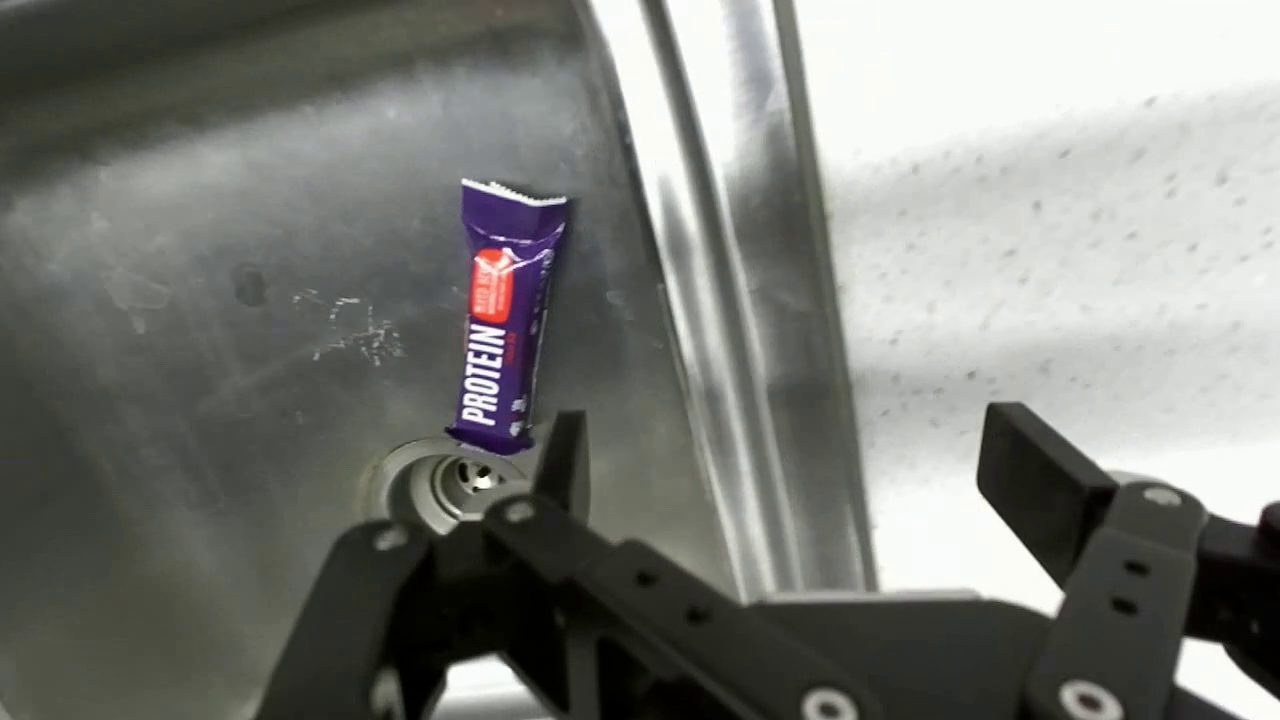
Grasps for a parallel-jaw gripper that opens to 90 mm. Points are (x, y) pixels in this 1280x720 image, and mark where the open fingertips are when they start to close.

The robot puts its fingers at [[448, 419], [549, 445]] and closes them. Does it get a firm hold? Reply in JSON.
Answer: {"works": false, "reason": "off_balance"}

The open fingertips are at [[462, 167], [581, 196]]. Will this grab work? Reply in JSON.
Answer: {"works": false, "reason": "slips"}

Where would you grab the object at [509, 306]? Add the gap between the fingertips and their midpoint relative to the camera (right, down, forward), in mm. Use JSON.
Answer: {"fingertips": [[454, 313], [564, 333]], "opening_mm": 58, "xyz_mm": [-71, -14, 376]}

